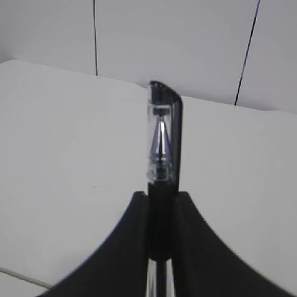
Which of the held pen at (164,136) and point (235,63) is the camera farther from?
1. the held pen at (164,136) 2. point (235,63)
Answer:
2.
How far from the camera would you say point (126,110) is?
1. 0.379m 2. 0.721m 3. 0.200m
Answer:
2.
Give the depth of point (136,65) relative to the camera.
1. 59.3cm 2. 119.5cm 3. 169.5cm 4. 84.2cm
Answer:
4.
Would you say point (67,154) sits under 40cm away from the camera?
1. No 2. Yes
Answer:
1.
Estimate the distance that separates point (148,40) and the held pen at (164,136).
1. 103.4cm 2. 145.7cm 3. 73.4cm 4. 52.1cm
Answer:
3.
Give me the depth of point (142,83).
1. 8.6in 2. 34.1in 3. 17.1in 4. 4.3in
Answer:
2.
